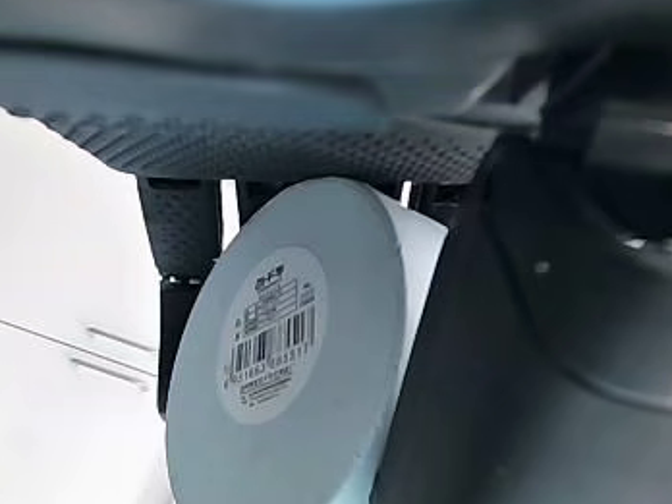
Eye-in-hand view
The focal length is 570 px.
Query: Tell me which of the point at (97, 329) and the point at (398, 228) is more distant from the lens. Answer in a sentence.
Result: Between the point at (97, 329) and the point at (398, 228), the one lying at greater depth is the point at (97, 329).
Query: Camera distance of the point at (338, 311)? Answer in a sentence.
Result: In this image, the depth of the point at (338, 311) is roughly 0.082 meters.
Query: How far apart, point to point, are the point at (226, 383) and the point at (252, 385)? Answer in a sentence.
Result: distance from the point at (226, 383) to the point at (252, 385) is roughly 0.008 meters
Query: What is the true 3D distance from the point at (97, 329) to the point at (338, 311)? Answer in a sentence.
Result: The real-world distance between the point at (97, 329) and the point at (338, 311) is approximately 1.006 meters.
